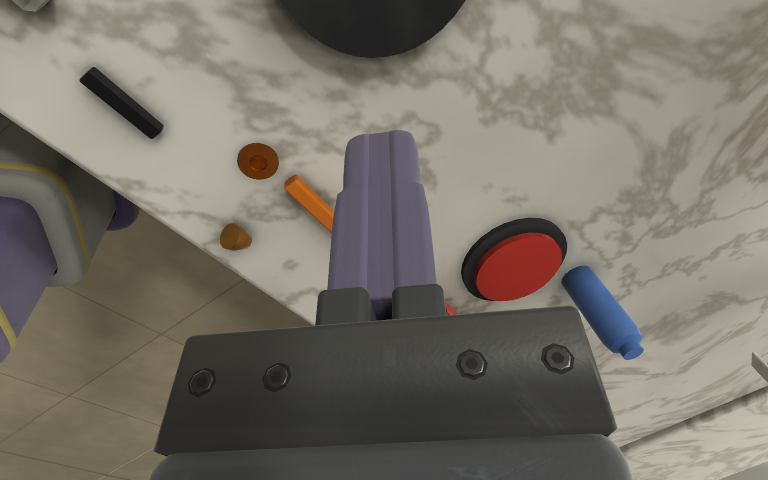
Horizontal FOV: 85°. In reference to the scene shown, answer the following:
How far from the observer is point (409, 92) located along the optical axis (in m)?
0.363

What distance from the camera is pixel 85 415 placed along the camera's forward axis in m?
2.009

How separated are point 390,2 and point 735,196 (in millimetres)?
517

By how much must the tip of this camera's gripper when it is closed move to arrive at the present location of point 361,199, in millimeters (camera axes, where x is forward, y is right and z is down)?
(-23, -5, 16)

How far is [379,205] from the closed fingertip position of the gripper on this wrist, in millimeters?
30

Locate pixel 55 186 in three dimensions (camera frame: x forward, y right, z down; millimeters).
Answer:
(561, -439, -72)

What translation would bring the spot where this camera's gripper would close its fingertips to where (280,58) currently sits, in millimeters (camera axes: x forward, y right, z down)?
(198, -80, -115)

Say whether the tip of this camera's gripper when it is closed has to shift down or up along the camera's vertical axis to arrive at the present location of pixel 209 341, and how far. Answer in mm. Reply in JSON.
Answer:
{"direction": "down", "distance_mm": 44}

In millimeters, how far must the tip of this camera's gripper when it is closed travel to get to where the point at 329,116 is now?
254

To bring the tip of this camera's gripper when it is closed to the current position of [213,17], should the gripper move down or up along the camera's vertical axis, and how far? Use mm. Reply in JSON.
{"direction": "up", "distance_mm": 133}

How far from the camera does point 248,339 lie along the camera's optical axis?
74mm

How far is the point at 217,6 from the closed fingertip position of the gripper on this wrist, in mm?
248

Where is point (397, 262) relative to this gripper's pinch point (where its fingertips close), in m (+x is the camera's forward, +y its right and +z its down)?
(-0.037, 0.003, 0.031)

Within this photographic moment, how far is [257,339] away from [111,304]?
184.0 cm

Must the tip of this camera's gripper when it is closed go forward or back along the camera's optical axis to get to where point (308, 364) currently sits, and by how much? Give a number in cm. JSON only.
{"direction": "back", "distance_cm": 5.9}

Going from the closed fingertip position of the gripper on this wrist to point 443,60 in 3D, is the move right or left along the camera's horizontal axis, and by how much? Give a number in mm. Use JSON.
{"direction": "right", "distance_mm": 50}

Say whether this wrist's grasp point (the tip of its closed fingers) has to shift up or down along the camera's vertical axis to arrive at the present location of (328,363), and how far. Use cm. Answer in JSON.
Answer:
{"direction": "down", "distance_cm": 4.7}

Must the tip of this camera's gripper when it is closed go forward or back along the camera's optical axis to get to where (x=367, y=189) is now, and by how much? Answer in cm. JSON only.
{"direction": "back", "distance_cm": 2.1}

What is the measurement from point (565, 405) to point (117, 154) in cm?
39.4

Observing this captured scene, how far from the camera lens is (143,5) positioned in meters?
0.288
